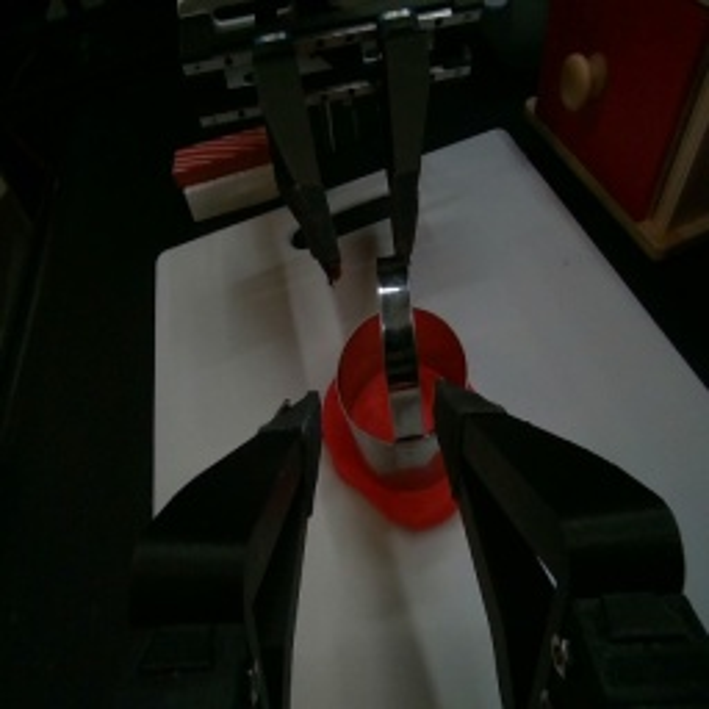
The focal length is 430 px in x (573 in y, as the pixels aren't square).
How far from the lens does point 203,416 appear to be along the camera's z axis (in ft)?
0.817

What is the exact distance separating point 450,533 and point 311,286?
0.154 m

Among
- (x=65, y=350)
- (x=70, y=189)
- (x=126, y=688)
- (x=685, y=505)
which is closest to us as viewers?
(x=126, y=688)

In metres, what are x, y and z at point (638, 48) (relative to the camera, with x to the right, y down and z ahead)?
(0.157, -0.126, 0.236)

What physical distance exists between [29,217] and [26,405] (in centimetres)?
18.4

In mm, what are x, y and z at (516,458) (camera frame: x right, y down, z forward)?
(35, 16, 90)

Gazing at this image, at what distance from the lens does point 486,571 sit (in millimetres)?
108

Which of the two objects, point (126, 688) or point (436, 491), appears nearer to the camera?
point (126, 688)

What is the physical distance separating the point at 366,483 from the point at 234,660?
140mm

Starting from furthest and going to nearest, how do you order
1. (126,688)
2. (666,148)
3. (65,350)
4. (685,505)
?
(65,350) → (666,148) → (685,505) → (126,688)

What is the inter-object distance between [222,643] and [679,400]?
234 millimetres

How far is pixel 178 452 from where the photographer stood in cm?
23.8

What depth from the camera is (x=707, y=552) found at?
0.580 ft

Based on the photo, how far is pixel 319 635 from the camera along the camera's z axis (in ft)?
0.594

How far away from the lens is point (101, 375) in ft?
0.909

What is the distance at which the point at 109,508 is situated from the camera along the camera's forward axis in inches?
8.90

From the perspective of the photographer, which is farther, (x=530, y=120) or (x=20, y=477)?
(x=530, y=120)

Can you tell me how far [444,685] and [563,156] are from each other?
281mm

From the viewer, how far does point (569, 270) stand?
0.268m

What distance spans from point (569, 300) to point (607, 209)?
0.071 meters

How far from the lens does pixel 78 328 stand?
30.4 cm

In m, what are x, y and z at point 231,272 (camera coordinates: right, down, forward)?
(-0.086, -0.045, 0.312)

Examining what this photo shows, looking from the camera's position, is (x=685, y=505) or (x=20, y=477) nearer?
(x=685, y=505)
